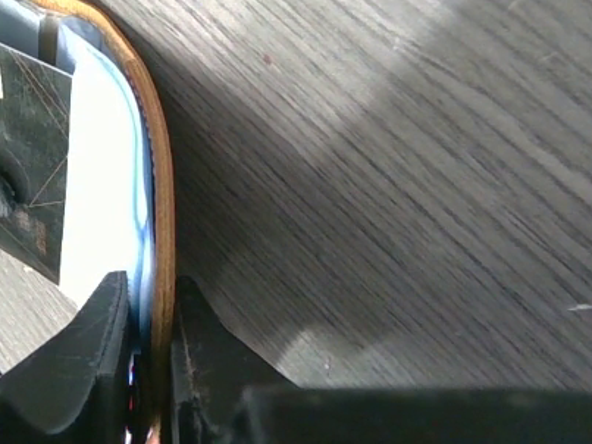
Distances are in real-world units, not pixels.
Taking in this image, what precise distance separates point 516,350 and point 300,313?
4.4 centimetres

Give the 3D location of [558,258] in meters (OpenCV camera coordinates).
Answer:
(0.036, 0.005, 0.098)

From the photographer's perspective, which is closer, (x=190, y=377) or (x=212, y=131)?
(x=190, y=377)

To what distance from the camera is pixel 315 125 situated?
0.11m

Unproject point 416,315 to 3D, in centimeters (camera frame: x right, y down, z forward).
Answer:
(2.0, 1.6, 11.9)

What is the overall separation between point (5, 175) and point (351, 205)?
0.10 m

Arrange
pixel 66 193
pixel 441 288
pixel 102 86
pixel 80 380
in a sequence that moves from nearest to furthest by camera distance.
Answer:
pixel 80 380 → pixel 441 288 → pixel 102 86 → pixel 66 193

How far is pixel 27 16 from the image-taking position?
133 mm

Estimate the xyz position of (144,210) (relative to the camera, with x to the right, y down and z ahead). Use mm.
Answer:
(-31, -2, 126)

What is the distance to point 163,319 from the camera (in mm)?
120

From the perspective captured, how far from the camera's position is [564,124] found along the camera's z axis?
0.293 ft

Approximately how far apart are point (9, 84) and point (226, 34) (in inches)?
2.46

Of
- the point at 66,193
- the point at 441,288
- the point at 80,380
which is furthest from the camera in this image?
the point at 66,193

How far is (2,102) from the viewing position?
14.7 cm

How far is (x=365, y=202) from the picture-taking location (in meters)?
0.11

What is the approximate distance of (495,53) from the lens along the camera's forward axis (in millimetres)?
90

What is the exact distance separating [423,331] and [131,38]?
3.22 inches

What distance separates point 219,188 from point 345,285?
0.108 feet

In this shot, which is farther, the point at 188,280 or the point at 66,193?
the point at 66,193

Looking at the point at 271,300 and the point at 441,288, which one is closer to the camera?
the point at 441,288

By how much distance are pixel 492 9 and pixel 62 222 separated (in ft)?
0.40

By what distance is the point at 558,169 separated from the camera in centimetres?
9.2

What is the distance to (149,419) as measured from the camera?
0.12m
